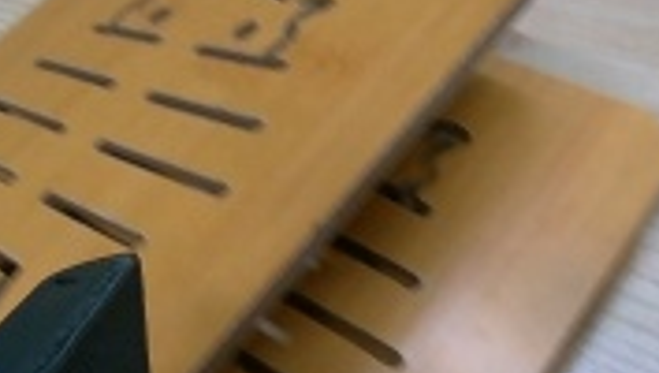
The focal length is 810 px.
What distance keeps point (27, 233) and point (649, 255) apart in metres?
0.123

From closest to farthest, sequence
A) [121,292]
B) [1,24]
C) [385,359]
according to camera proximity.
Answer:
[121,292], [385,359], [1,24]

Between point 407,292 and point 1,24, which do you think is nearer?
point 407,292

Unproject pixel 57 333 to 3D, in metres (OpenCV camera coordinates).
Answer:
(-0.025, 0.014, 0.075)

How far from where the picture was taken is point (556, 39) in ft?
0.635

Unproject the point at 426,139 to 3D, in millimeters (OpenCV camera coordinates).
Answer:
(20, -9, 172)

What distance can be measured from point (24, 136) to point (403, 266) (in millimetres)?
93

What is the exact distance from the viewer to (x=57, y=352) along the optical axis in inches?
2.82

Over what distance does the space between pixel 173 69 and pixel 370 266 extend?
0.066m

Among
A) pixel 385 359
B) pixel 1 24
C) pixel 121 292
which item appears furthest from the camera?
pixel 1 24

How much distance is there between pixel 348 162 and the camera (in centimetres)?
14.8

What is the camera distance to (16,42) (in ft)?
0.703

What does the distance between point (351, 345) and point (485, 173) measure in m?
0.045

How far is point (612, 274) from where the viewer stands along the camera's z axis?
0.148 meters

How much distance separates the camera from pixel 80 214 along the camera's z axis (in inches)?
6.51

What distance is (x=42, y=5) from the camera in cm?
22.3

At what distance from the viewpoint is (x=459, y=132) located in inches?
6.76

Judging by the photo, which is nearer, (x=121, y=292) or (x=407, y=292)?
(x=121, y=292)

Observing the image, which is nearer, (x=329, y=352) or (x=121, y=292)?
(x=121, y=292)

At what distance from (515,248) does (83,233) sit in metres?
0.083

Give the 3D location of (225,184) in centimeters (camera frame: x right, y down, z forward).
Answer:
(-2.0, 0.0, 15.6)

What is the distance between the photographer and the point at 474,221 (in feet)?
0.517

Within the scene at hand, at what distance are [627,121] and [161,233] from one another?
0.313 feet
